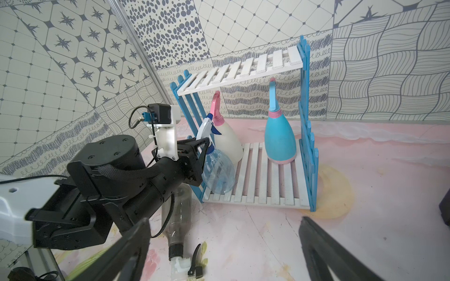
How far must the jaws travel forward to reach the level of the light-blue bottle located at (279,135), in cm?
That'd be 29.9 centimeters.
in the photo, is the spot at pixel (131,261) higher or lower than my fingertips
In the photo, the spot at pixel (131,261) appears lower than the fingertips.
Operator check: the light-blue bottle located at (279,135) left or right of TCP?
Right, judging by the image.
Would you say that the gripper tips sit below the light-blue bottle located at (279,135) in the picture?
Yes.
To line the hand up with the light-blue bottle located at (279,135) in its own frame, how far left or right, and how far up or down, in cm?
Go 13.9 centimeters right and 8.6 centimeters down.
